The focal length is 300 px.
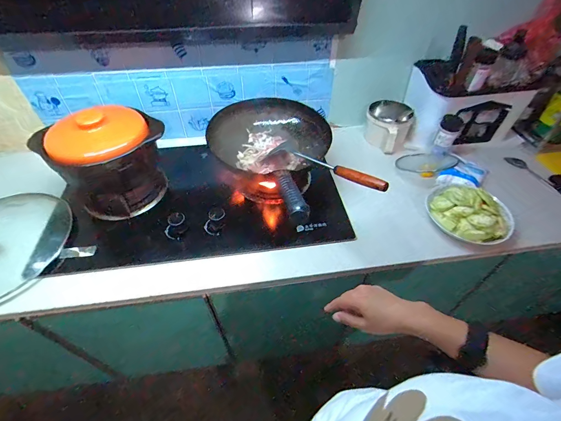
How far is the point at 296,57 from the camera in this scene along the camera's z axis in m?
0.838

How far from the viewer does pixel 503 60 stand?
2.619ft

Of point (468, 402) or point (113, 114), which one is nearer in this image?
point (468, 402)

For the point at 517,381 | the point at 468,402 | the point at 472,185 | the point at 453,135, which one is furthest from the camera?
the point at 453,135

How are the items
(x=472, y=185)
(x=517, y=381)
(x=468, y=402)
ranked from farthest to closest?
(x=472, y=185) > (x=517, y=381) > (x=468, y=402)

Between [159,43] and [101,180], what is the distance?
0.392m

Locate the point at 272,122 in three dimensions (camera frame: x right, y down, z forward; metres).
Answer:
(-0.024, -0.249, 0.848)

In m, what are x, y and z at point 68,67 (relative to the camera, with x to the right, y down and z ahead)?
(-0.552, -0.373, 0.775)

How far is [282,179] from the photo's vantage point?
0.585 meters

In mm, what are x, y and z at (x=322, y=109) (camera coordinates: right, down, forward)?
(136, -327, 968)

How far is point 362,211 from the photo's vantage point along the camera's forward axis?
0.767 meters

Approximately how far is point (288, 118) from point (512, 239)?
629 mm

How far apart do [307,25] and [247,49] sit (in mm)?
167

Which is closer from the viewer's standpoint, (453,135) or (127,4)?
(127,4)

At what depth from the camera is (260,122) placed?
84.9cm

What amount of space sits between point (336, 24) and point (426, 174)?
18.25 inches

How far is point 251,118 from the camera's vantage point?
2.782 feet

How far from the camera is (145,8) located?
2.388 ft

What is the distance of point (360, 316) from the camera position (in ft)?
1.496

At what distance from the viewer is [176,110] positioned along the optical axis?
34.97 inches

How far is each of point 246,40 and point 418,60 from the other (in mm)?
493

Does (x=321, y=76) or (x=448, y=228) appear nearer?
(x=448, y=228)

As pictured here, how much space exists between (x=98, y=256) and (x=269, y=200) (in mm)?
427
